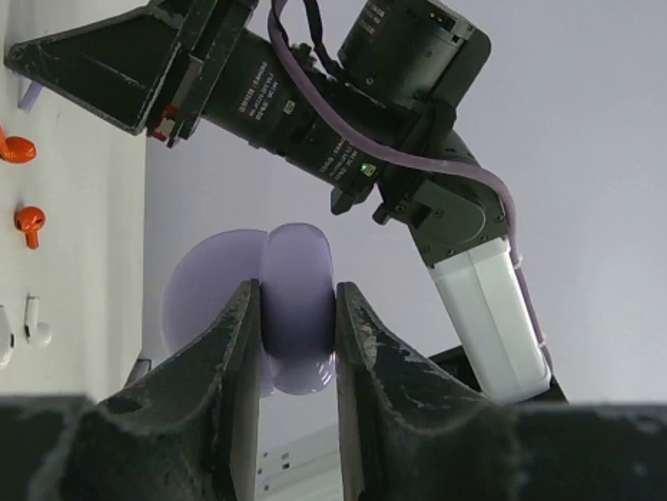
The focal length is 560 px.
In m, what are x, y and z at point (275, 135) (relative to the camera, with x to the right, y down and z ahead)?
(-0.032, -0.064, 0.304)

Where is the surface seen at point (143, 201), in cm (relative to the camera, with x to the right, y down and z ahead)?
(-26.2, -6.8, 75.7)

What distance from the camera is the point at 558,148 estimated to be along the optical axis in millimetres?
884

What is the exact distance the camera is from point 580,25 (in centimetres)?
84.7

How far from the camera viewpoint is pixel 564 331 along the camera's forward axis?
3.126 feet

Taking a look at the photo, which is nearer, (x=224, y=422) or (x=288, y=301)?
(x=224, y=422)

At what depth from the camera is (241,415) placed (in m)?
0.097

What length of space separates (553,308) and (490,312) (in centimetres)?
60.7

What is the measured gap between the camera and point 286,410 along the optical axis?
0.895 meters

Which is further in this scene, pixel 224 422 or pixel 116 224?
pixel 116 224

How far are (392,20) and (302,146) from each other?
82mm

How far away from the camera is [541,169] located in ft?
2.911

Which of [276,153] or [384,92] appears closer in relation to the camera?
[384,92]

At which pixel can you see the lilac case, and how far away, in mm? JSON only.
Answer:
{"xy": [298, 249], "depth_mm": 144}

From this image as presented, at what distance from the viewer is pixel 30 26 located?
0.304 m

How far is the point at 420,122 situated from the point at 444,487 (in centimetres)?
27.7

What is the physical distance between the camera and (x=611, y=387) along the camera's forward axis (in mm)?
990

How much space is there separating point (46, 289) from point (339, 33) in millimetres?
586
